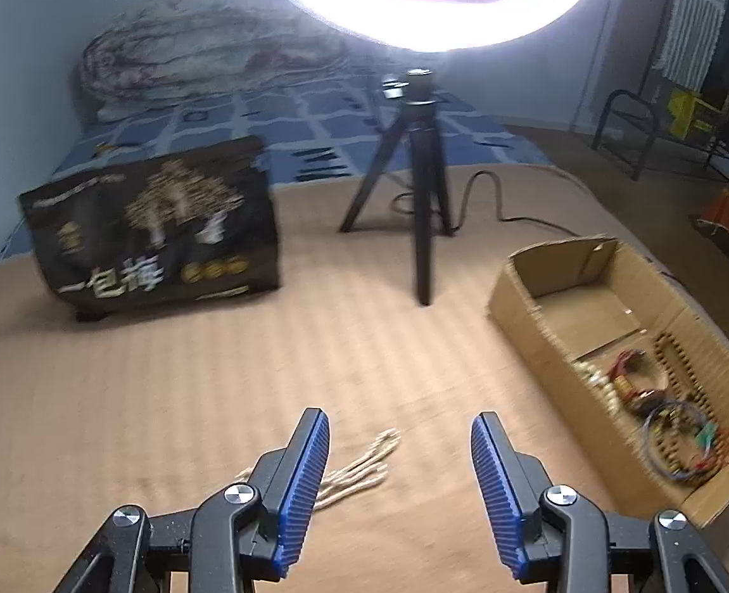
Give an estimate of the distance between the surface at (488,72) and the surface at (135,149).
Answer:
The real-world distance between the surface at (488,72) and the surface at (135,149) is approximately 154cm.
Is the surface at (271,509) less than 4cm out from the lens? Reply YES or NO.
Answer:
NO
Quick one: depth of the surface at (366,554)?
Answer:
Along the camera's viewing axis, the surface at (366,554) is 20cm out.
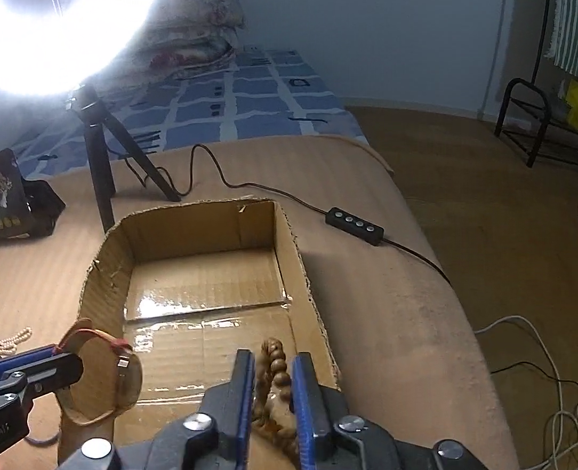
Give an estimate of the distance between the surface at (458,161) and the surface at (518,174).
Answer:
The real-world distance between the surface at (458,161) and the surface at (518,174) is approximately 33cm.
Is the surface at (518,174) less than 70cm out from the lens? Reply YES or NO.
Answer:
NO
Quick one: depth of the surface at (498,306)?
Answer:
Along the camera's viewing axis, the surface at (498,306) is 70cm out.
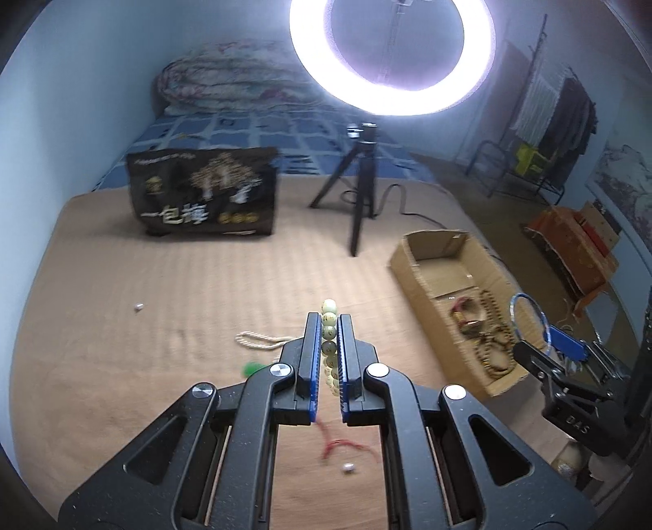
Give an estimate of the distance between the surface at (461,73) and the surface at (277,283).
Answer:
The real-world distance between the surface at (461,73) and the surface at (277,283) is approximately 39cm.
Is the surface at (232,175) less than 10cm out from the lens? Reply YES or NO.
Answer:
NO
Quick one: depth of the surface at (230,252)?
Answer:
Along the camera's viewing axis, the surface at (230,252) is 35cm out.
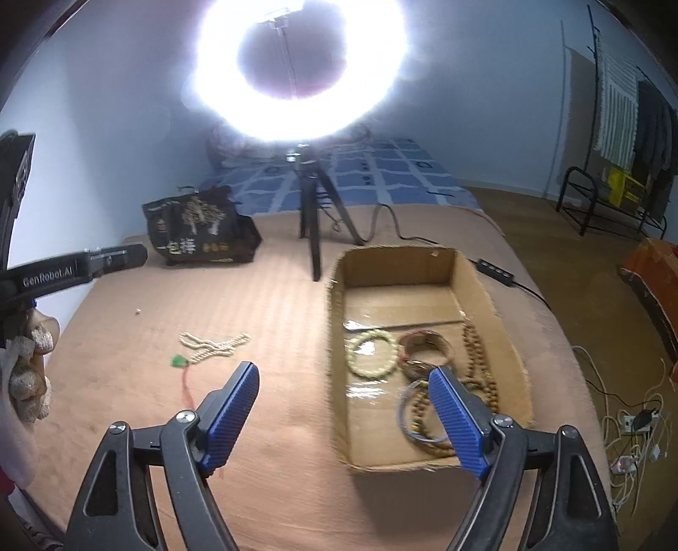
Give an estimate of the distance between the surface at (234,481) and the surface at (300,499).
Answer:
The real-world distance between the surface at (234,481) and the surface at (300,499) is approximately 7cm.
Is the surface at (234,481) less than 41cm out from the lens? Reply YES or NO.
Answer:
YES
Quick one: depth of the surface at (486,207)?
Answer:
Along the camera's viewing axis, the surface at (486,207) is 132cm out.
